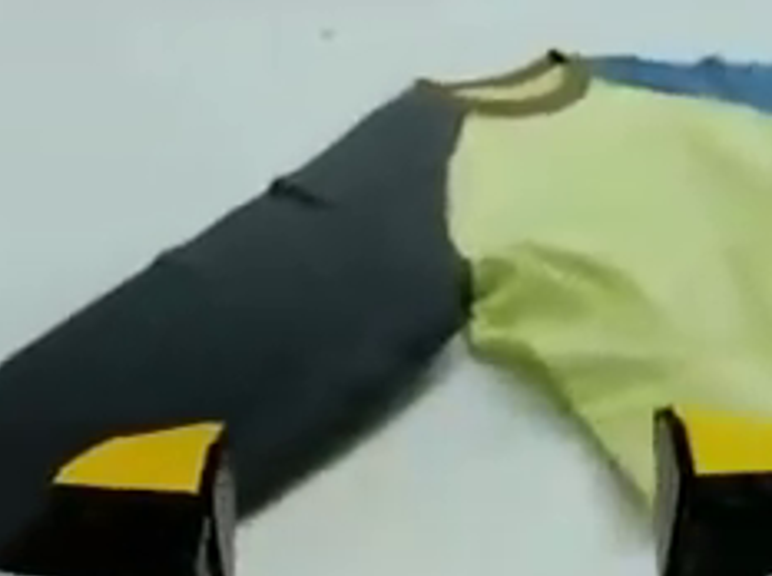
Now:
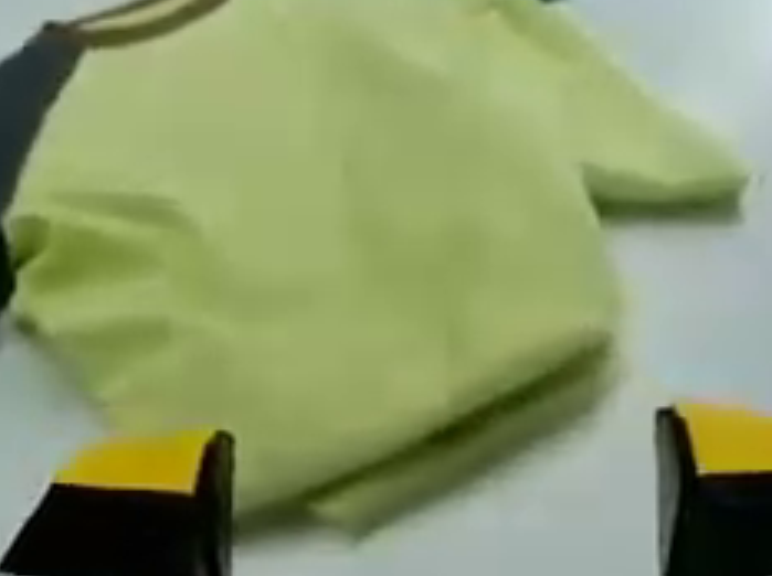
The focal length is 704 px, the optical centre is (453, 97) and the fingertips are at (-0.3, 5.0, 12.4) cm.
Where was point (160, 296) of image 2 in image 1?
[607, 339]
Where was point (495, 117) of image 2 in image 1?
out of view
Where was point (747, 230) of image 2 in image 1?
out of view
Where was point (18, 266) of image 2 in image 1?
[477, 299]
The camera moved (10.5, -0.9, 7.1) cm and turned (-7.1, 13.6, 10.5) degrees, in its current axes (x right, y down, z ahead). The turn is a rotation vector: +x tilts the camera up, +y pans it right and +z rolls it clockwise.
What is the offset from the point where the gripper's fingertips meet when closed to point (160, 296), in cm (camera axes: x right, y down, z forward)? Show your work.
Same point in image 1: (607, 339)
Lens distortion: too large to triangulate
Estimated depth ≈ 20.6 cm
Right of the camera ≈ -9.4 cm
Down from the camera ≈ 6.4 cm
Offset = (right, down, depth) - fingertips = (-9.4, 6.4, 20.6) - (-0.3, 5.0, 12.4) = (-9.1, 1.4, 8.2) cm
Would the fingertips close on that exact spot? no
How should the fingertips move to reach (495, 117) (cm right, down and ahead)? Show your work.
Same point in image 1: out of view, so can't triangulate
Estimated depth ≈ 26.8 cm
Right of the camera = (x - centre x) × depth / focal length = (495 - 453) × 26.8 / 704 = 1.6 cm
Down from the camera = (y - centre y) × depth / focal length = (117 - 97) × 26.8 / 704 = 0.8 cm
Offset = (right, down, depth) - fingertips = (1.6, 0.8, 26.8) - (-0.3, 5.0, 12.4) = (1.9, -4.2, 14.4) cm
Would the fingertips close on that exact spot? no
